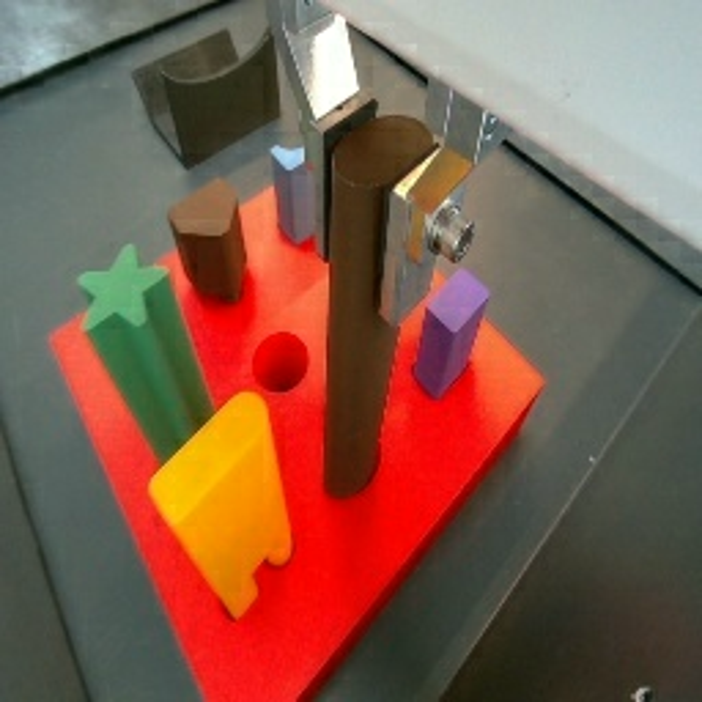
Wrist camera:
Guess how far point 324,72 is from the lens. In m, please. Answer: 0.126
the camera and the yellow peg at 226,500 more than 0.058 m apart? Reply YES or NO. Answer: YES
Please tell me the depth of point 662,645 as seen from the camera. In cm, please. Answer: 15.1
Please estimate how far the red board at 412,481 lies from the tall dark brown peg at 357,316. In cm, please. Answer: 11.4
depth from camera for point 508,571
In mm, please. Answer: 265
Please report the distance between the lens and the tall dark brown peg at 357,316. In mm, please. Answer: 151
